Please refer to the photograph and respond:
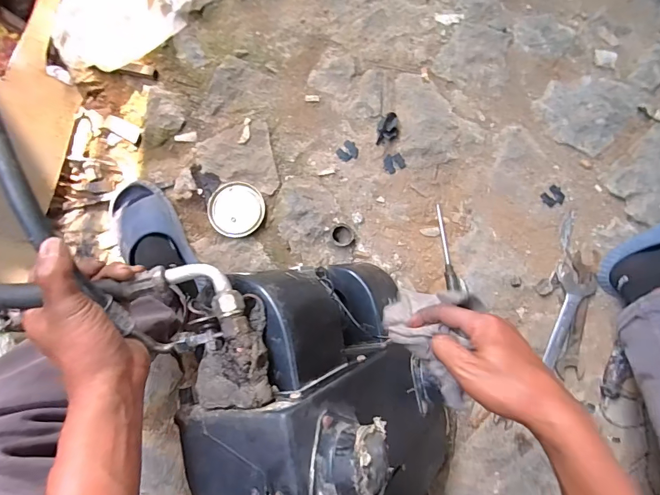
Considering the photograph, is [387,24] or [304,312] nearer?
[304,312]

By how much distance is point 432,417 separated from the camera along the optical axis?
1.879ft

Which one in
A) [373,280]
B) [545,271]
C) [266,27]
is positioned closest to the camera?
[373,280]

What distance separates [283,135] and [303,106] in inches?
2.86

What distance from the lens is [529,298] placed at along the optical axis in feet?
2.359

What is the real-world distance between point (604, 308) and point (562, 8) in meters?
0.576

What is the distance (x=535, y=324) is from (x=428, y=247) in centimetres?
23.6

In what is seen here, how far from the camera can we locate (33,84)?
711mm

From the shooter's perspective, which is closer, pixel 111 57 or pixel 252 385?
pixel 252 385

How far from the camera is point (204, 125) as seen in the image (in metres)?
0.783

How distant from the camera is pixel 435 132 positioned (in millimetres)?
739

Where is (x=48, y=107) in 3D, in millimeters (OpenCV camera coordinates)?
(-521, -260, 732)

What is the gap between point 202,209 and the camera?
0.773m

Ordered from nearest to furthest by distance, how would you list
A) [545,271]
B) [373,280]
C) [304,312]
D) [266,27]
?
[304,312], [373,280], [545,271], [266,27]

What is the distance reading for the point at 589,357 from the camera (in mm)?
711

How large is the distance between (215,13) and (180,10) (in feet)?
0.224

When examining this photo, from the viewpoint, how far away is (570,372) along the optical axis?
2.291ft

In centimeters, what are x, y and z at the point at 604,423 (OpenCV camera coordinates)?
(47.8, 30.8, 68.8)

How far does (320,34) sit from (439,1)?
9.62 inches

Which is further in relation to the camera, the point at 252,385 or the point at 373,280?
the point at 373,280

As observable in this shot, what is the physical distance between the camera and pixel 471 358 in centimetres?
32.8

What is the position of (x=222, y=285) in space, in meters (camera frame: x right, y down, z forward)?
(-0.100, 0.035, 0.368)

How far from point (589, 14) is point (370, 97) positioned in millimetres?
447
